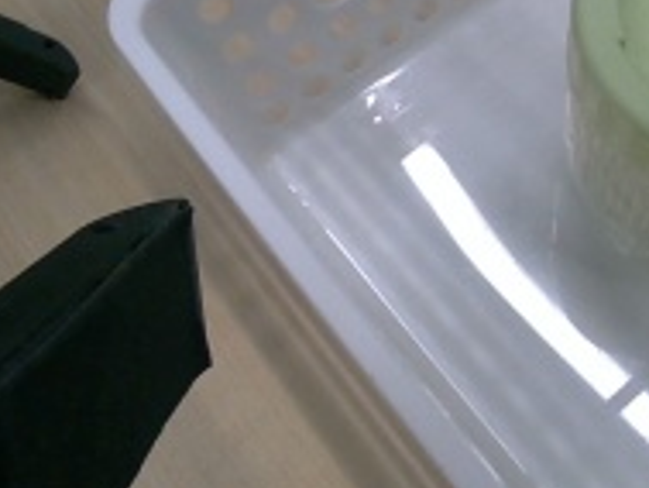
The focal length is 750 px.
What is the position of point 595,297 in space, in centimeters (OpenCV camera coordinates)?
(7.4, 1.5, 19.5)

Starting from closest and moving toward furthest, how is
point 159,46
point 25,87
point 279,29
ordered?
1. point 159,46
2. point 279,29
3. point 25,87

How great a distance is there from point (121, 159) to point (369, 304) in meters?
0.095

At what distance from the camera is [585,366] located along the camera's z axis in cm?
19.0

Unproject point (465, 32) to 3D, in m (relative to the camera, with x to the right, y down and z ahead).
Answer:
(0.046, -0.068, 0.234)

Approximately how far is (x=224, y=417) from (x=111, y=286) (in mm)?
140

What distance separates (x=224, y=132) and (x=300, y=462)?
3.49 inches

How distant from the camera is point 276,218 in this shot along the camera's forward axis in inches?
5.56

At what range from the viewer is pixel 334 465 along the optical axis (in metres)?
0.199

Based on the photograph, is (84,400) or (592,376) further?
(592,376)

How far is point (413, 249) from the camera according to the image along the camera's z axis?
0.213m

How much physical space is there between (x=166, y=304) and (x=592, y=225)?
0.146 m

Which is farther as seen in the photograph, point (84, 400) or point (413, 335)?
point (413, 335)

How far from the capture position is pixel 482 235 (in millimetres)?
209

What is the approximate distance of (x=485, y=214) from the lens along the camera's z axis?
0.211 m

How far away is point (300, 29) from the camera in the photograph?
0.668 feet

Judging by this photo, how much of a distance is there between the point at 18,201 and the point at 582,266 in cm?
17.4

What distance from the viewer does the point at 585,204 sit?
20.5 cm

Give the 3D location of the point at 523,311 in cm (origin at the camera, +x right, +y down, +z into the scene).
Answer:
(5.4, 1.8, 19.9)

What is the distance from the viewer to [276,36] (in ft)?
0.658

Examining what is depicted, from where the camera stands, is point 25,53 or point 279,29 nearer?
point 279,29

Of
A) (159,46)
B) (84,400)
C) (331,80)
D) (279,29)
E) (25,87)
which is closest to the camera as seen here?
(84,400)

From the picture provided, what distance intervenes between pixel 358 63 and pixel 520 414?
0.112 m
